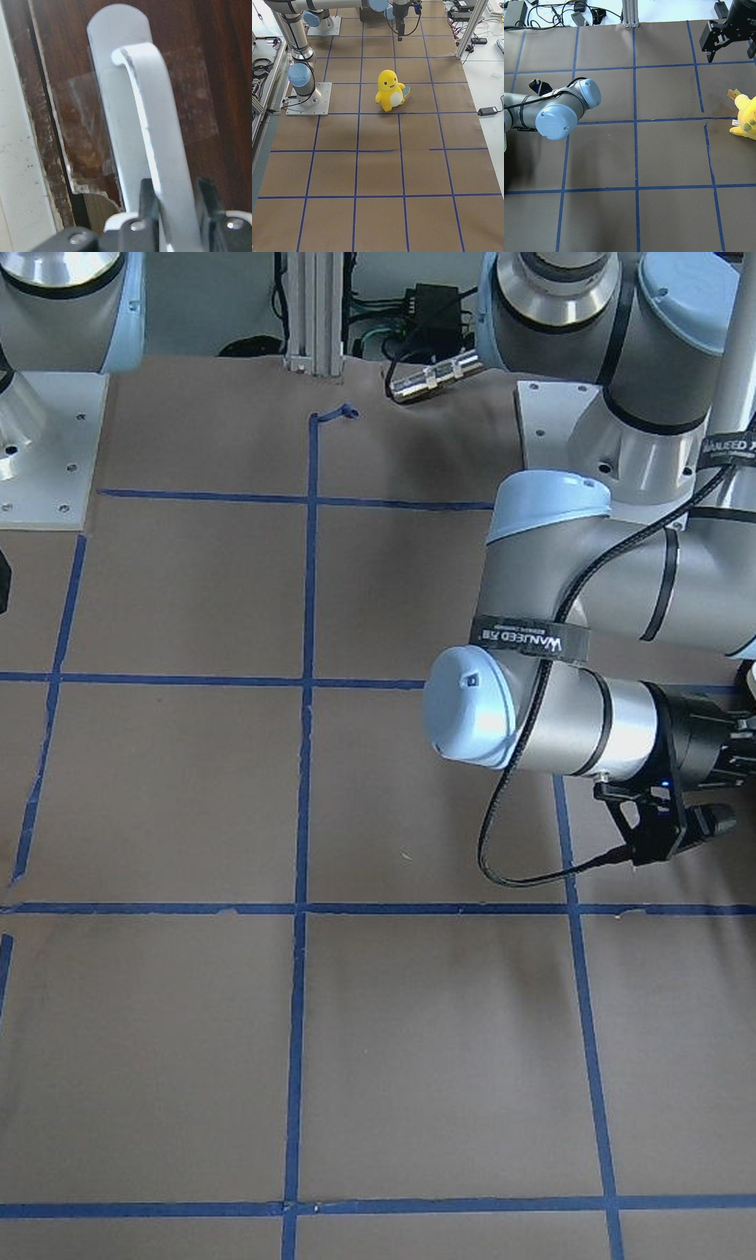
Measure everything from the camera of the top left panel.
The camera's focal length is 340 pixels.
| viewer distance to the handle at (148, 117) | 13.0 centimeters. |
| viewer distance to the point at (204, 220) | 12.9 centimeters. |
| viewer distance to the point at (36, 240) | 22.6 centimeters. |
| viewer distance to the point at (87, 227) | 22.7 centimeters. |
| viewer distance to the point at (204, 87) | 18.9 centimeters. |
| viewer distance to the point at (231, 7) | 24.5 centimeters. |
